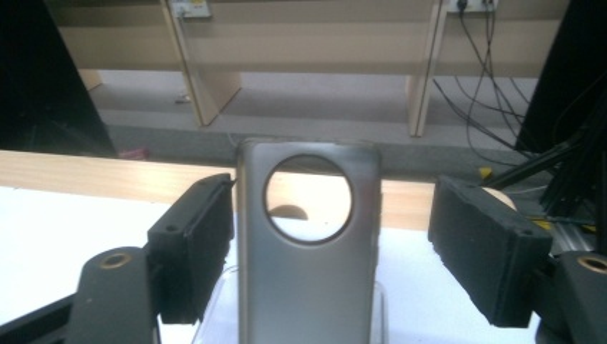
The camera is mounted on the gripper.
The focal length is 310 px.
| point [96, 92] distance from lens | 231.0 cm |
| which farther point [580, 184] or point [365, 198] | point [580, 184] |
| depth separation point [161, 285] to point [322, 307] | 10.7 cm |
| point [193, 159] minus point [424, 310] depth | 131.8 cm |
| point [96, 92] to point [580, 184] dist | 285.7 cm |
